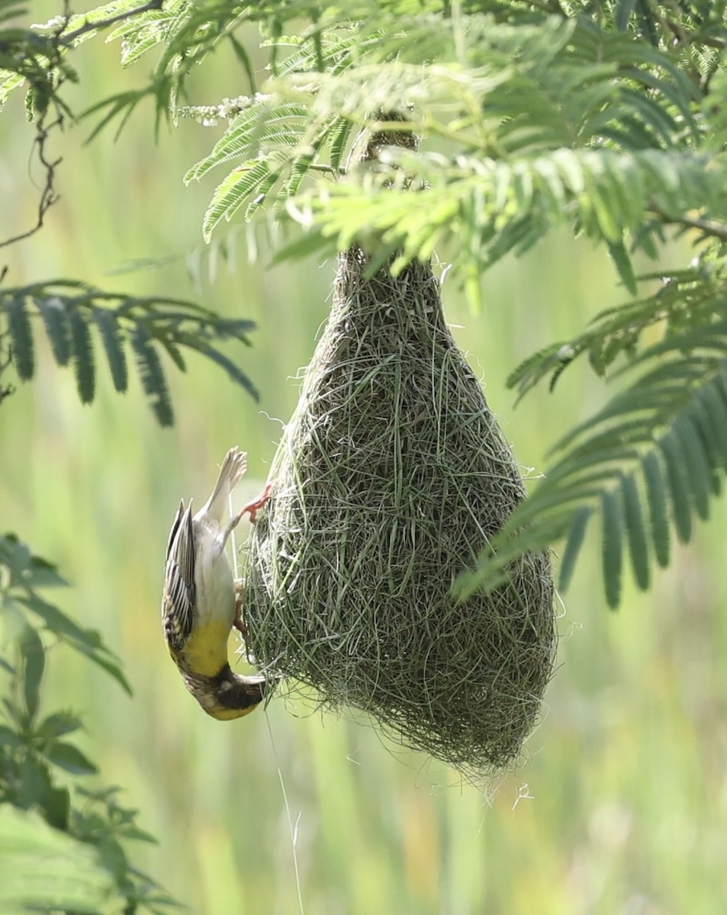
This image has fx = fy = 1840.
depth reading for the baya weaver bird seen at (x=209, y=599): 88.7 cm.
